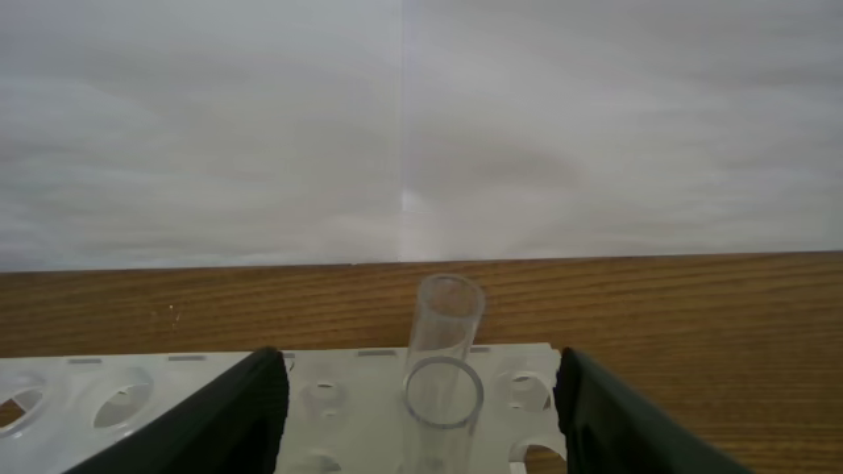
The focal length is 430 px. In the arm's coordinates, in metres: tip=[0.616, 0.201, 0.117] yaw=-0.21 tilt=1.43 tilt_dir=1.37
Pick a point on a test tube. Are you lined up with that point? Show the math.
Test tube: at (445, 435)
Spot straight below the gripper: (420, 457)
Offset right in the image ≈ 0.007 m
Offset up in the image ≈ 0.006 m
Image right, in the arm's axes = (cos(yaw), sin(yaw)) = (cos(-0.21), sin(-0.21)) = (0.978, -0.208)
Image up, in the arm's axes = (-sin(yaw), cos(yaw)) = (0.208, 0.978)
Move = offset right · image right + offset up · image up = 0.007 · (0.978, -0.208) + 0.006 · (0.208, 0.978) = (0.008, 0.004) m
Goal = tip + move = (0.616, 0.201) + (0.008, 0.004) = (0.624, 0.205) m
Length of the move = √(0.008² + 0.004²) = 0.009 m
Lined up (within 0.02 m)? 0.009 < 0.02, so yes
